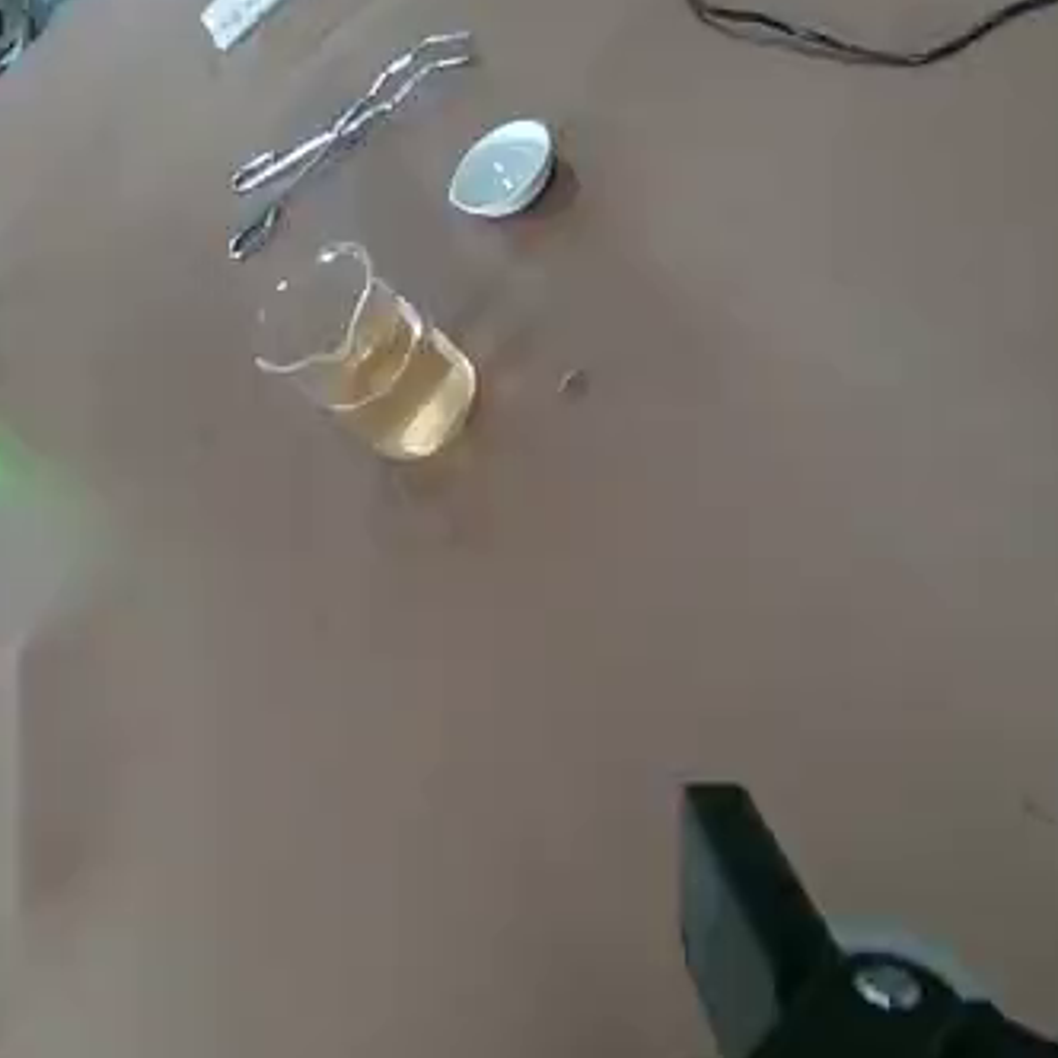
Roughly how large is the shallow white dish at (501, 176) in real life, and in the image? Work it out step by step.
Physical span ≈ 6.5 cm
Opposite edges: (465, 212), (547, 131)
Span in pixels = √((547 − 465)² + (212 − 131)²) = 115 px
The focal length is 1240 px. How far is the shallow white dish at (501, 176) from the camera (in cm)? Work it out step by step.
Distance = focal length × physical span ÷ span in pixels = 1240 × 6.5 ÷ 115 = 70.1 cm
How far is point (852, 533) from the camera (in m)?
0.467
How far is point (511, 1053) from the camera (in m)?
0.435
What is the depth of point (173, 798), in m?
0.623
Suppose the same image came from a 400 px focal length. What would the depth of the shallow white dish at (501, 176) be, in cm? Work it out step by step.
Distance = focal length × physical span ÷ span in pixels = 400 × 6.5 ÷ 115 = 22.6 cm
